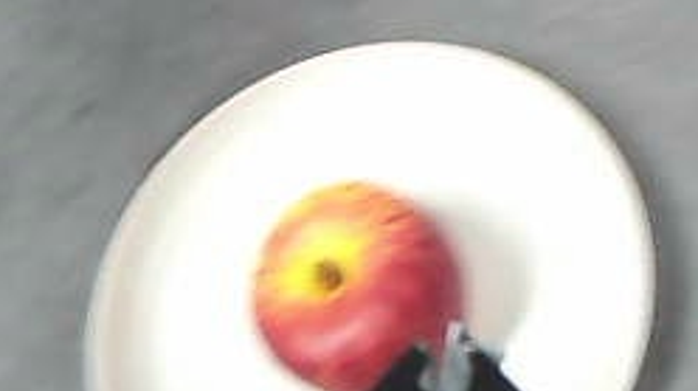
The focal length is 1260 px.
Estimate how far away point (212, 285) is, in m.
0.49
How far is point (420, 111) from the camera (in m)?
0.50
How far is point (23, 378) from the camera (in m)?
0.49
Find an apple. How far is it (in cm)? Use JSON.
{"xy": [358, 279], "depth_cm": 40.8}
